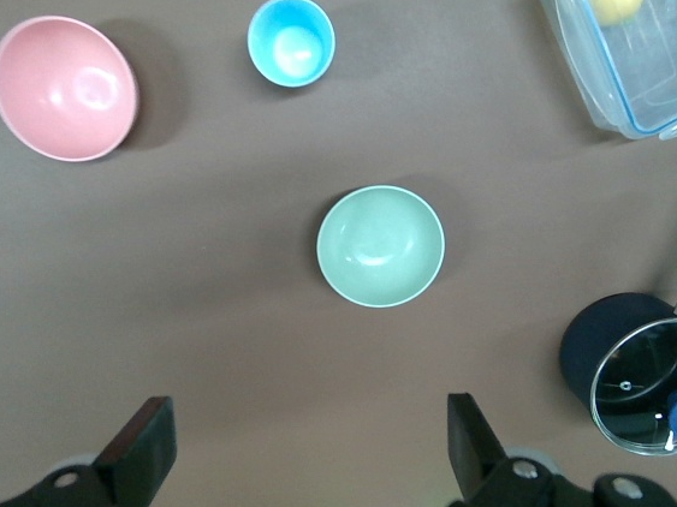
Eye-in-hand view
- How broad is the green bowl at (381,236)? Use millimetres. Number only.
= 139
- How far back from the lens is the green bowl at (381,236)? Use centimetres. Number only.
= 54.5
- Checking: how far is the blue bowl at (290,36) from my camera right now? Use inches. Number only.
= 19.2
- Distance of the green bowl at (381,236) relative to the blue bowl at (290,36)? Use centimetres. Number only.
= 24.0
